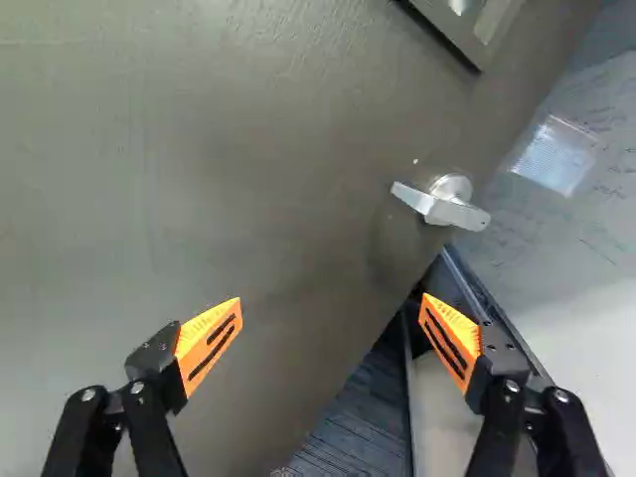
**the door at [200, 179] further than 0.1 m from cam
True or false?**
True.

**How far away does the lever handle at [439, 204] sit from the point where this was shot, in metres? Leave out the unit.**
0.281

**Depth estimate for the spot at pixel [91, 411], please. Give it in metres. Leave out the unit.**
0.090

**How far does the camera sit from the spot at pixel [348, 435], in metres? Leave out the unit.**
1.014

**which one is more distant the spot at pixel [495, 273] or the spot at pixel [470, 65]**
spot at pixel [495, 273]

